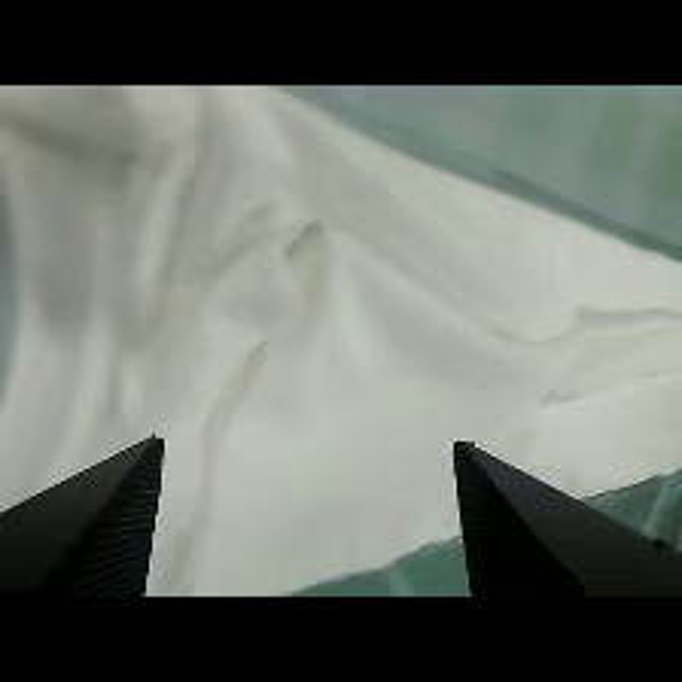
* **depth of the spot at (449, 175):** 291 millimetres
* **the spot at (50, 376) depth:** 206 millimetres
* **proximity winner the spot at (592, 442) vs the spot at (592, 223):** the spot at (592, 223)
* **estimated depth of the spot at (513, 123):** 307 millimetres
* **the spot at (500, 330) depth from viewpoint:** 359 millimetres
